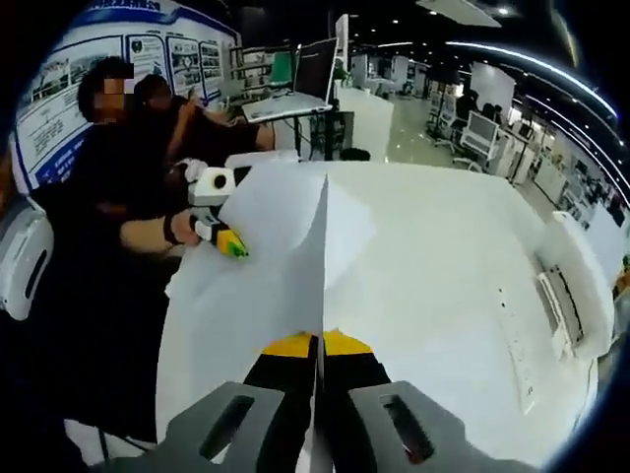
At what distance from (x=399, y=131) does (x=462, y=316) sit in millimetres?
3962

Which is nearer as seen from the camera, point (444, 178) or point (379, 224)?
point (379, 224)

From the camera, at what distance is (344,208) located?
251 mm

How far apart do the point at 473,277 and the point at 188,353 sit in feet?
1.62

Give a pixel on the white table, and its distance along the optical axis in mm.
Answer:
(443, 286), 299 mm

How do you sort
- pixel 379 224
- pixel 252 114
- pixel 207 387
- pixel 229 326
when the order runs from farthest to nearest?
pixel 252 114, pixel 379 224, pixel 229 326, pixel 207 387

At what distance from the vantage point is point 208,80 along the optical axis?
7.729 ft

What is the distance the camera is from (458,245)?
1.182 feet

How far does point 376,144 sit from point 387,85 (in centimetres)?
461.0

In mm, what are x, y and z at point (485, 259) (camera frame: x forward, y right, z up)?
(332, 362, -43)

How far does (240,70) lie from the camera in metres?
3.34

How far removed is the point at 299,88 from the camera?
69.4 centimetres

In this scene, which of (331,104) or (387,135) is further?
(387,135)

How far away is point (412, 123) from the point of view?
3788mm

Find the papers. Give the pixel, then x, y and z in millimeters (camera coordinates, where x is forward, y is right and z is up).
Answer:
(285, 222), at (260, -38, 22)

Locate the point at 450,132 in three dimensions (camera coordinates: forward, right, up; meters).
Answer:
(2.668, 2.309, 1.834)

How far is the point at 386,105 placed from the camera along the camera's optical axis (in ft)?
5.12

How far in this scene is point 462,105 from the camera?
1.99 metres

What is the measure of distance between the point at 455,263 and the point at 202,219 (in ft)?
1.43
